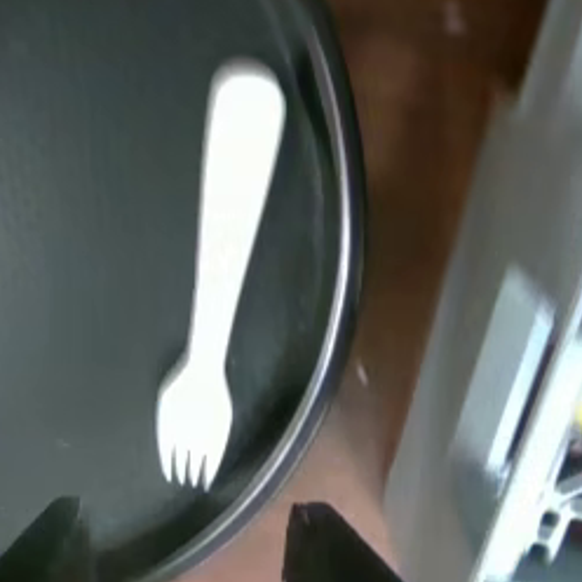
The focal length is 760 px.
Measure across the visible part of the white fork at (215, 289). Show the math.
True span ≈ 16.6 cm
Edges: (183, 485), (254, 61)
Span in the image = sqrt((254 - 183)^2 + (485 - 61)^2) = 430 px
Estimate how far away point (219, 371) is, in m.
0.288
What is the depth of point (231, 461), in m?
0.293
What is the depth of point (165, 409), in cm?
29.7
